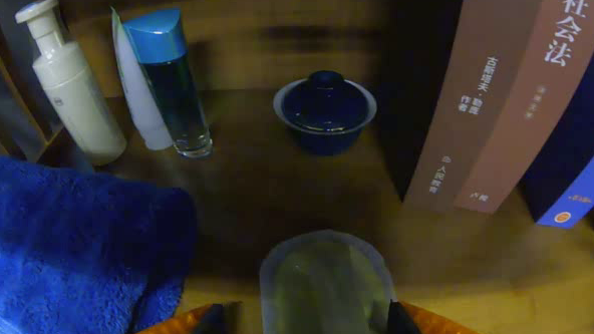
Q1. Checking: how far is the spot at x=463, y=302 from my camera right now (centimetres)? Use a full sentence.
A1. Relative to the camera, the spot at x=463, y=302 sits at a depth of 16.7 centimetres.

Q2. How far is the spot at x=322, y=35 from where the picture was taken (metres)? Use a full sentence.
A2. In this image, the depth of the spot at x=322, y=35 is roughly 0.281 metres.

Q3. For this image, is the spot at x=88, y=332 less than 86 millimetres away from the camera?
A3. no

